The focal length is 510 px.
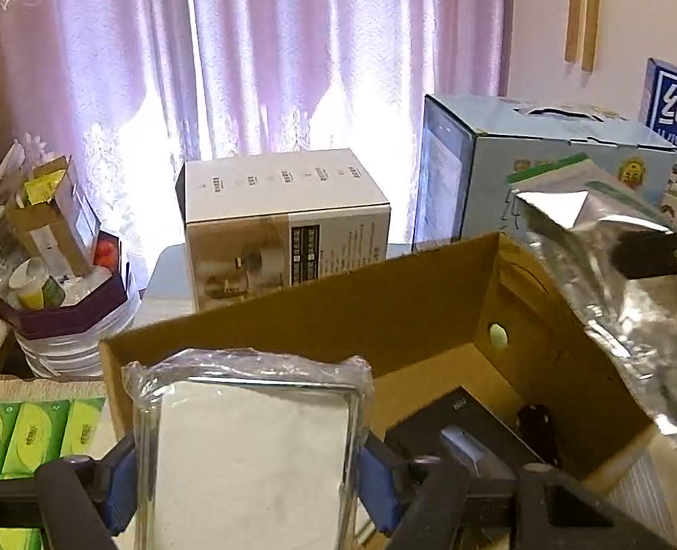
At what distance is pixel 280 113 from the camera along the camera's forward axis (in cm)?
132.6

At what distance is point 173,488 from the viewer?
115 mm

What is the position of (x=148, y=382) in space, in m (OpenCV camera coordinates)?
(-0.049, 0.028, 0.124)

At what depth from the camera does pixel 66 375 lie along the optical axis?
34.89 inches

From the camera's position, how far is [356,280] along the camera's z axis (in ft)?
1.186

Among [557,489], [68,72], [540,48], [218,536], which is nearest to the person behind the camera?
[557,489]

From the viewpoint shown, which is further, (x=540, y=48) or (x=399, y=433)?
(x=540, y=48)

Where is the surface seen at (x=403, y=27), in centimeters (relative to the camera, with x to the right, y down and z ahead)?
(18.9, -64.3, 120.7)

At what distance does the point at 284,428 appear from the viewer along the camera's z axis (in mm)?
125

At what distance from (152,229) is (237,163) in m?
1.064

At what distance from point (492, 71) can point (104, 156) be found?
1108mm

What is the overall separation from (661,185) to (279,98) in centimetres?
104.2

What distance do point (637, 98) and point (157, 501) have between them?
2.931 feet

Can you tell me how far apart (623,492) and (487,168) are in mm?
297

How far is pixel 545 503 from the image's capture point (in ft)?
0.259

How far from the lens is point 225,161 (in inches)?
19.29

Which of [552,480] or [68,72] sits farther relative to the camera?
[68,72]

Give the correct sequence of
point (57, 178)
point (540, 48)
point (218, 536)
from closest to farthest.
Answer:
point (218, 536) → point (57, 178) → point (540, 48)

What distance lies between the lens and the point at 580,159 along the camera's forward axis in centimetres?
43.3

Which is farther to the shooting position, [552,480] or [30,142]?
[30,142]

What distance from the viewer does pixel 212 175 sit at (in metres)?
0.464

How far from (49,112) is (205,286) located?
1153mm

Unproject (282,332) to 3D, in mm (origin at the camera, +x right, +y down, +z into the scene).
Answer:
(-39, 40, 353)
